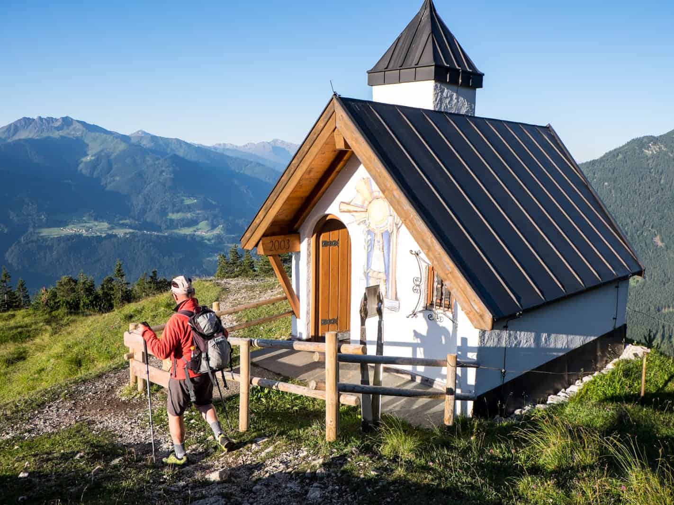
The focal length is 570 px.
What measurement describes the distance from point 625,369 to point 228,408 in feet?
26.4

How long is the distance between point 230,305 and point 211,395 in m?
12.9

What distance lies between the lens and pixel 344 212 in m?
10.4

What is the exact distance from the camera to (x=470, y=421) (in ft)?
26.7

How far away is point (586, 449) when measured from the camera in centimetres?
628

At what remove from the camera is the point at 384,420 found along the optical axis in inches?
303

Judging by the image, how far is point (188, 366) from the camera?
639cm

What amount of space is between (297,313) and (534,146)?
22.0 ft

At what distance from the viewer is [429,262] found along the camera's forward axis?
9169mm

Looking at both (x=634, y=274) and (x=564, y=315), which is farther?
(x=634, y=274)

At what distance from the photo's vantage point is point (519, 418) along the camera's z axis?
8.82 meters

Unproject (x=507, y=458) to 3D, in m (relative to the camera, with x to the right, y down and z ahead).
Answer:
(1.90, 2.29, 6.36)

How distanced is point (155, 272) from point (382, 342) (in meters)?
23.3

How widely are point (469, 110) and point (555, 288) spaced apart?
7613mm

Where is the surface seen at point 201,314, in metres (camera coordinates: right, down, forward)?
(-1.50, 0.68, 6.35)

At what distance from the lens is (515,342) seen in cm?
883

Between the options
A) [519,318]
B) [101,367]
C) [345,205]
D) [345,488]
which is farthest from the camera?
[101,367]

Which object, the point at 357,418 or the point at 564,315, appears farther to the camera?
the point at 564,315

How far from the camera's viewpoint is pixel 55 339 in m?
19.3

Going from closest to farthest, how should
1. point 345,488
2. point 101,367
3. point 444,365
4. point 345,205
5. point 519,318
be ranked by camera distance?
point 345,488
point 444,365
point 519,318
point 345,205
point 101,367

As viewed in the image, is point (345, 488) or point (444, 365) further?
point (444, 365)

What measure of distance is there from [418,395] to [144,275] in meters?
28.3

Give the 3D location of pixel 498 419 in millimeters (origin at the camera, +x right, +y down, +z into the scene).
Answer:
(2453, 2545, 8717)
